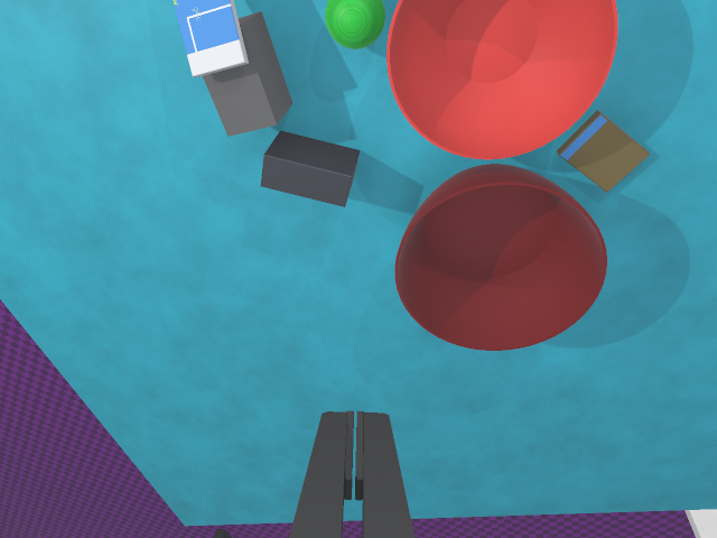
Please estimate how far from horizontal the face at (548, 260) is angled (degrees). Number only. 69
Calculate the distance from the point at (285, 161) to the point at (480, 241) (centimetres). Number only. 20
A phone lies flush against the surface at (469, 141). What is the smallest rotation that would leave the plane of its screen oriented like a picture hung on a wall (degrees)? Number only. 27
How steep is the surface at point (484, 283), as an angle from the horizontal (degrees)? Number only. 67
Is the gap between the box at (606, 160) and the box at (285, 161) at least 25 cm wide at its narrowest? no
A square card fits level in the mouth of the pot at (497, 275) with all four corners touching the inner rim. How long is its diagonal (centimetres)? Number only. 16
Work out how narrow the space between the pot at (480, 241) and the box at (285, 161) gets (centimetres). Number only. 5
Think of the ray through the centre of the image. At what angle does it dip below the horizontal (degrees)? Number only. 54
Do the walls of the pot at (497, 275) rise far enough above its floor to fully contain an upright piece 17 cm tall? no
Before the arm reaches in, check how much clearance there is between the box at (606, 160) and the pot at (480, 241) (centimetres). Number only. 2
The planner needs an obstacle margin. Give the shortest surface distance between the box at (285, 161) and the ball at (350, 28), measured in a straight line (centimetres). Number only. 8
